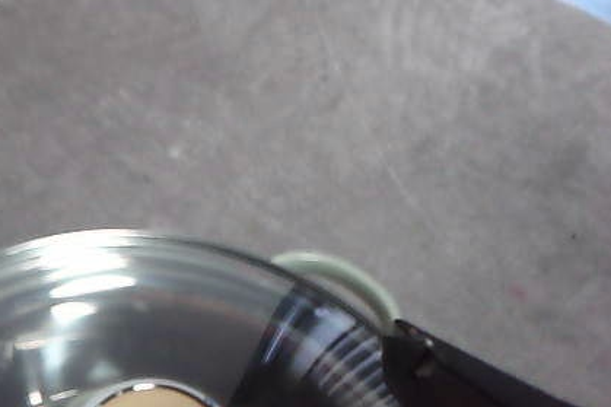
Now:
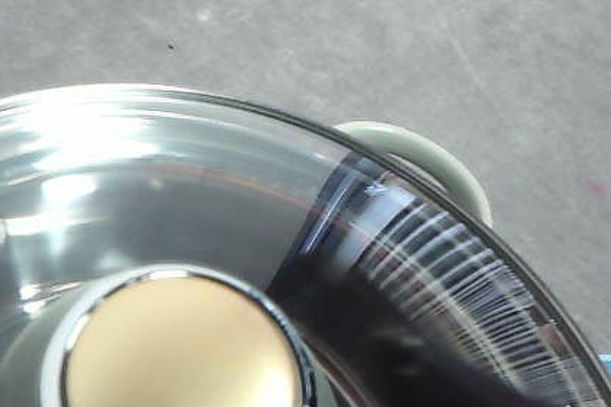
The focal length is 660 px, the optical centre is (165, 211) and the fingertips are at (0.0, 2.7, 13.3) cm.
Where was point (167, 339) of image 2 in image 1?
out of view
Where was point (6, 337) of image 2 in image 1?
out of view
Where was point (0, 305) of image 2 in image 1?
out of view
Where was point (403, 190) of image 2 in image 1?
[342, 315]
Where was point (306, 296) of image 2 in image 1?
[266, 400]
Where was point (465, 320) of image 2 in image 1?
out of view
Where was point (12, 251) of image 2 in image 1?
[19, 367]
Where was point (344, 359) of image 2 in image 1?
out of view
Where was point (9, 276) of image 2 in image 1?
[16, 387]
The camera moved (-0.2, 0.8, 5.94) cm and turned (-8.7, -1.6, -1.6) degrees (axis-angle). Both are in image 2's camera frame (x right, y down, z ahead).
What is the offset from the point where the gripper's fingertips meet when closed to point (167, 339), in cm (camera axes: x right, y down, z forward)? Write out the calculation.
Same point in image 1: out of view, so can't triangulate
Estimated depth ≈ 11.5 cm
Right of the camera = (x - centre x) × depth / focal length = (167 - 165) × 11.5 / 660 = 0.0 cm
Down from the camera = (y - centre y) × depth / focal length = (339 - 211) × 11.5 / 660 = 2.2 cm
Offset = (right, down, depth) - fingertips = (0.0, 2.2, 11.5) - (0.0, 2.7, 13.3) = (0.0, -0.5, -1.8) cm
If I closed now, would that point be between the fingertips? maybe
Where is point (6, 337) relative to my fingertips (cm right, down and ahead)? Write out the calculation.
Same point in image 1: out of view, so can't triangulate
Estimated depth ≈ 21.3 cm
Right of the camera = (x - centre x) × depth / focal length = (6 - 165) × 21.3 / 660 = -5.1 cm
Down from the camera = (y - centre y) × depth / focal length = (337 - 211) × 21.3 / 660 = 4.1 cm
Offset = (right, down, depth) - fingertips = (-5.1, 4.1, 21.3) - (0.0, 2.7, 13.3) = (-5.1, 1.4, 8.0) cm
If I closed now, would that point be between the fingertips? no
